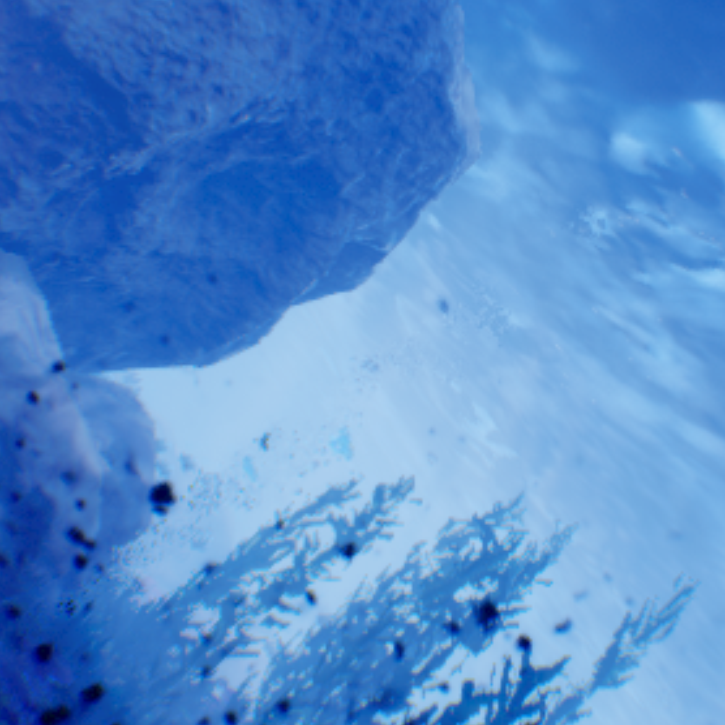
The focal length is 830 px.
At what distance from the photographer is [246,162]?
37.9ft

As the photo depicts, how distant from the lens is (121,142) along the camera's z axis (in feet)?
30.7

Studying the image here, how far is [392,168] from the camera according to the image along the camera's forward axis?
40.0 feet

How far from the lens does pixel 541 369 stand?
24.9 meters

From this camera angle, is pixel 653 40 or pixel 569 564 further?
pixel 569 564

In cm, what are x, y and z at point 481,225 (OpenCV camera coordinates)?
(336, -383, 2251)

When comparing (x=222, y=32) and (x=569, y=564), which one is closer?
(x=222, y=32)

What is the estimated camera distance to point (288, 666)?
1532 cm

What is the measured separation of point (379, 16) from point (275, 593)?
8.66m

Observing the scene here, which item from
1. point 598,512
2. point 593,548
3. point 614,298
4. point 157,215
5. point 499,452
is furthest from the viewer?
point 499,452

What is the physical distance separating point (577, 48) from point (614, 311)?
22.2 feet

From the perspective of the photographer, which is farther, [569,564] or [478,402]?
[569,564]

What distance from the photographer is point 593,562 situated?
31.8 metres

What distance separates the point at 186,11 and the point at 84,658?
349 inches

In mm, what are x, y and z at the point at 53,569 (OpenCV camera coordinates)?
(-3160, 2121, 9962)

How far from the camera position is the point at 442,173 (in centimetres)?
1250

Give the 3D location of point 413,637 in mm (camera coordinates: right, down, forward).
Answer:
(879, 3987, 12970)

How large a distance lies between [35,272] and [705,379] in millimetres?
12824

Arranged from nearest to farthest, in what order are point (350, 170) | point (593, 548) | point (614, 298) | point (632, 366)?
point (350, 170) < point (614, 298) < point (632, 366) < point (593, 548)

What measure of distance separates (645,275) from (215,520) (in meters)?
24.8

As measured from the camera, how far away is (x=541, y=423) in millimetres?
27753

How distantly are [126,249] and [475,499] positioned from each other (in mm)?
33850

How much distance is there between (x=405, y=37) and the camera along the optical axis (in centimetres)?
1074
